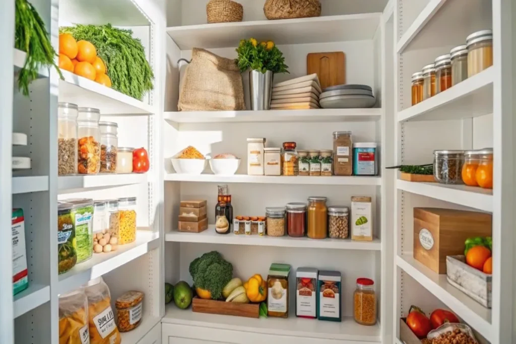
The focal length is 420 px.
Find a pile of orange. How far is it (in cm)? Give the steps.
Position in the image: (82, 59)
Edge pixels: (59, 40), (110, 84)
Span in the image = √((110 − 59)² + (84 − 40)²) = 67 px
Physical span ≈ 22.4 cm
Depth = focal length × physical span / span in the image = 420 × 22.4 / 67 = 140.4 cm
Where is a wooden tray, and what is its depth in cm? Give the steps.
Position in the image: (226, 307)
Edge pixels: (192, 304), (259, 312)
Span in the image = √((259 − 192)² + (312 − 304)²) = 67 px
Physical span ≈ 30.6 cm
Depth = focal length × physical span / span in the image = 420 × 30.6 / 67 = 191.8 cm
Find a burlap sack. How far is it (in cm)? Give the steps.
Position in the image: (211, 84)
Edge pixels: (184, 79), (243, 90)
Span in the image = √((243 − 184)² + (90 − 79)²) = 60 px
Physical span ≈ 27.3 cm
Depth = focal length × physical span / span in the image = 420 × 27.3 / 60 = 191.1 cm
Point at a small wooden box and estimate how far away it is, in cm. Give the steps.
Position in the image: (446, 233)
Edge pixels: (413, 247), (490, 215)
Span in the image = √((490 − 413)² + (247 − 215)²) = 83 px
Physical span ≈ 26.2 cm
Depth = focal length × physical span / span in the image = 420 × 26.2 / 83 = 132.6 cm
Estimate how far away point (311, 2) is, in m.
1.82
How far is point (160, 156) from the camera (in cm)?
188.3
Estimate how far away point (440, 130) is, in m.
1.58
